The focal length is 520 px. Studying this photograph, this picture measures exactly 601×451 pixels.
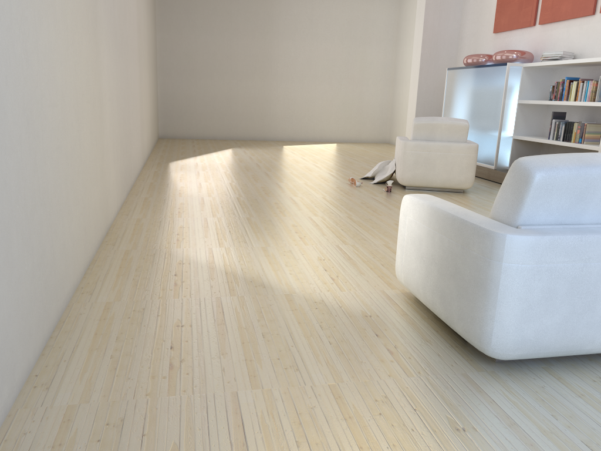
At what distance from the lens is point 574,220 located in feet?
6.79

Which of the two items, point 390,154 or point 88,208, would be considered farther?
point 390,154

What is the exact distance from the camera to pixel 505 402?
6.09ft

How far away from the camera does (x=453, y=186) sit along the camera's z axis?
6052mm

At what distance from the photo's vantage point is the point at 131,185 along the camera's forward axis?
5.53 m

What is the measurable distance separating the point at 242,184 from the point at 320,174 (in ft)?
4.54

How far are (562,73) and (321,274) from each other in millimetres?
5390

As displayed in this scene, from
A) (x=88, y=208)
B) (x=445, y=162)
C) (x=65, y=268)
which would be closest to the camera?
(x=65, y=268)

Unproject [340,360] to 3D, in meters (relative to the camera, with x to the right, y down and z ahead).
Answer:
(0.16, 0.55, 2.10)

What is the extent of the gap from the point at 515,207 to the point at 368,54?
35.3ft

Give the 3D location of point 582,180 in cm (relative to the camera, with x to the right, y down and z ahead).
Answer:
(107, -17, 197)

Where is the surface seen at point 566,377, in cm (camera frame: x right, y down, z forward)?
(105, 60, 205)

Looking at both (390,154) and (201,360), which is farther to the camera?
(390,154)

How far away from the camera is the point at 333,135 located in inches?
485

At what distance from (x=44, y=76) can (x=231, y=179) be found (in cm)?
426

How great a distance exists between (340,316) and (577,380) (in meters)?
1.03

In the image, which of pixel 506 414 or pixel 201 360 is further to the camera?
pixel 201 360

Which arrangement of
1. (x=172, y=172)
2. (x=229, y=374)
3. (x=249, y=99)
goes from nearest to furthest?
1. (x=229, y=374)
2. (x=172, y=172)
3. (x=249, y=99)

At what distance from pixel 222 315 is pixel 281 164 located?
18.8 ft

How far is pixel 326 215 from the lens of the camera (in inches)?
184

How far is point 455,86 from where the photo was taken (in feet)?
26.5

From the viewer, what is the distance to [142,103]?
23.3ft

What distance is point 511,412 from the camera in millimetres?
1798
